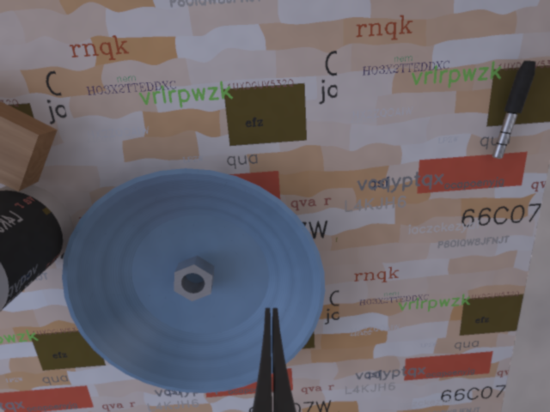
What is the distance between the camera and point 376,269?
27.5 centimetres

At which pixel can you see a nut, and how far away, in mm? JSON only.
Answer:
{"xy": [189, 286], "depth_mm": 262}

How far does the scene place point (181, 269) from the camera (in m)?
0.249

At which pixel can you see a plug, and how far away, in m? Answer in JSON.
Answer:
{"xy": [515, 105], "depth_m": 0.229}

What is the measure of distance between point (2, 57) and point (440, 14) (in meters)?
0.261

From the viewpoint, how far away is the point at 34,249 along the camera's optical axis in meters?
0.210

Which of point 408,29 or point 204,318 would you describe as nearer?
point 408,29

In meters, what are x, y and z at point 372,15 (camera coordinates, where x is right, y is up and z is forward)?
(0.058, 0.113, 0.216)

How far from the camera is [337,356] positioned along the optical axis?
0.302 metres

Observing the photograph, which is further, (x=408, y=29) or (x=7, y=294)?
(x=408, y=29)

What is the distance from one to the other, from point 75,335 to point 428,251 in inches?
10.96

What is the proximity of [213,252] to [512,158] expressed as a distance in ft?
0.712

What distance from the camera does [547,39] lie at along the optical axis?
0.736 ft

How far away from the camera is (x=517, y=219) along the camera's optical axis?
266 millimetres

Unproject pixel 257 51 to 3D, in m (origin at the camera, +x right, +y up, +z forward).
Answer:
(-0.011, 0.093, 0.220)

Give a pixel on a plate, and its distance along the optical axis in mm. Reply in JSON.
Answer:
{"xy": [143, 260], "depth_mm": 260}

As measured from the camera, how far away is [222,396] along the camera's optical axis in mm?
312

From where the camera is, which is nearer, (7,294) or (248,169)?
(7,294)

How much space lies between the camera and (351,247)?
10.56 inches

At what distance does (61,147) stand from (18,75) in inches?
1.84
